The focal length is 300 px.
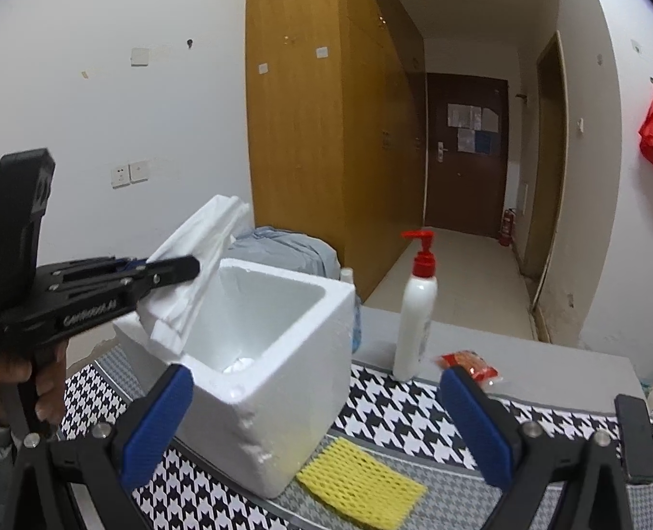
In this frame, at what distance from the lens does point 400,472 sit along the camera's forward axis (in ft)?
0.772

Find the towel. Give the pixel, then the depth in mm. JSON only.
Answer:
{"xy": [200, 235], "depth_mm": 202}

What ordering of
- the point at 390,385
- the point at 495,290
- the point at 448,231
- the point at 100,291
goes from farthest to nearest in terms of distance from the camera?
the point at 448,231
the point at 495,290
the point at 390,385
the point at 100,291

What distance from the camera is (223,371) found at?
13.80 inches

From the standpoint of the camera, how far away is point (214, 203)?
21.9 cm

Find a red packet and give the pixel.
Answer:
(470, 363)

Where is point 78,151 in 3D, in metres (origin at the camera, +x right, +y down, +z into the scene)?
(-0.887, -0.433, 0.722)

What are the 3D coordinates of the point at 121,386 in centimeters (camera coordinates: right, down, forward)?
(-30.3, 17.5, 33.0)

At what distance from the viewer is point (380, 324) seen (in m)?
0.485

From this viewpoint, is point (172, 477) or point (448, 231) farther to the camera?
point (448, 231)

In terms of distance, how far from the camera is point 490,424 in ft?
0.220

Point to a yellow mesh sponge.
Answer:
[359,483]

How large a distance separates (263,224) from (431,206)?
2.582 m

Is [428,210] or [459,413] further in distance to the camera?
[428,210]

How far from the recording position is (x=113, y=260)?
0.181 metres

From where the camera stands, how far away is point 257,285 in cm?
32.1

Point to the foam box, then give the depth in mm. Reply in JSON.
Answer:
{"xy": [287, 377], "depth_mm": 187}

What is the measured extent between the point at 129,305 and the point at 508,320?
2.084m

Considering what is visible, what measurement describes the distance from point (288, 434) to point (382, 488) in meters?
0.109

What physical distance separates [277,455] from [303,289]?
159mm

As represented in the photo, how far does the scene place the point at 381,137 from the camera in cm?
175.7
